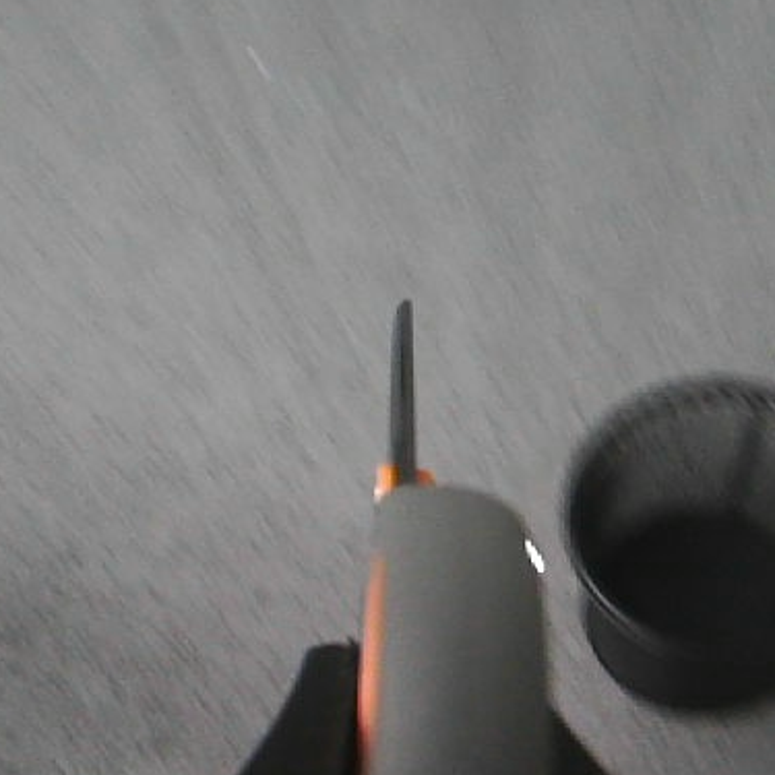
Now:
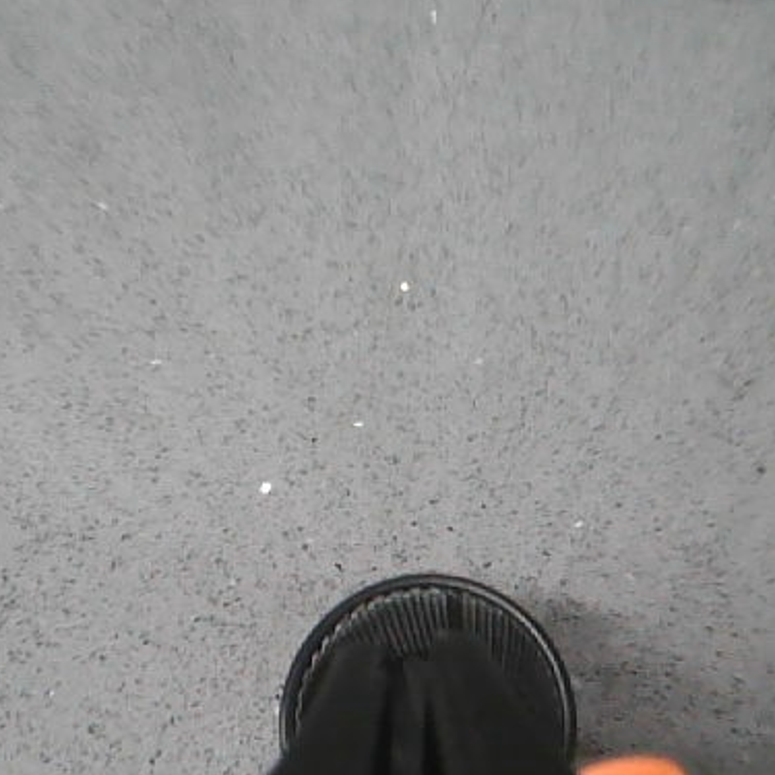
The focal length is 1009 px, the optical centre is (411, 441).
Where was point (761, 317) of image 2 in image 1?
out of view
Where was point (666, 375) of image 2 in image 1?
out of view
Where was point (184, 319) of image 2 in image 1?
[470, 196]
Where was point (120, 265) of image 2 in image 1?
[411, 145]
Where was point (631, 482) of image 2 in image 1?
out of view
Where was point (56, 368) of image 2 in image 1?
[343, 235]
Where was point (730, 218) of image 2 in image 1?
out of view
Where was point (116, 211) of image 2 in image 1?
[411, 97]
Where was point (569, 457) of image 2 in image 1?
out of view
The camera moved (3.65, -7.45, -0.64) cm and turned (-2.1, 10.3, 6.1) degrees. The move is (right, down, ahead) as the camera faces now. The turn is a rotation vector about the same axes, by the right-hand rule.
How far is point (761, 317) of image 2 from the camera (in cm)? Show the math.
Same point in image 1: out of view, so can't triangulate
Depth by eye ≈ 46.4 cm
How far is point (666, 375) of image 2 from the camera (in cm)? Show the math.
Same point in image 1: out of view, so can't triangulate
Depth by eye ≈ 45.4 cm
